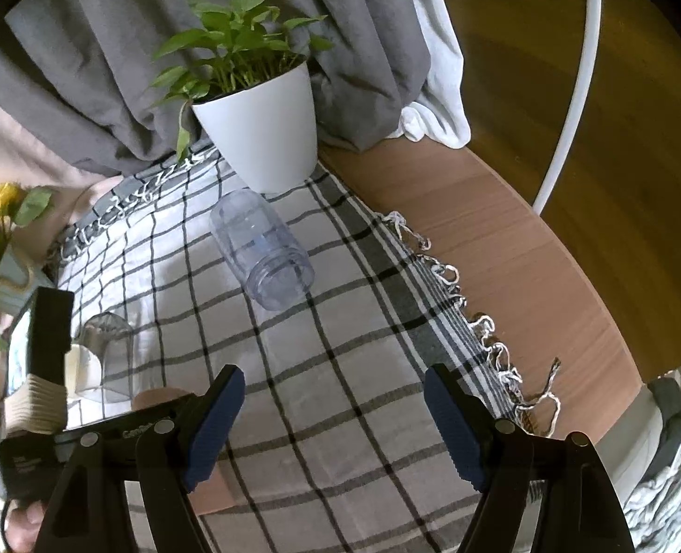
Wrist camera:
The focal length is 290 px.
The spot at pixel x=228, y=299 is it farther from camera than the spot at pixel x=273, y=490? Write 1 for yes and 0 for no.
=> 1
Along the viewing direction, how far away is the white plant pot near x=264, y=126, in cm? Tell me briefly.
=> 26.3 centimetres.
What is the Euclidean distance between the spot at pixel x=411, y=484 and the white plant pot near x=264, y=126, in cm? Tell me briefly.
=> Around 35.4 centimetres, point to point.
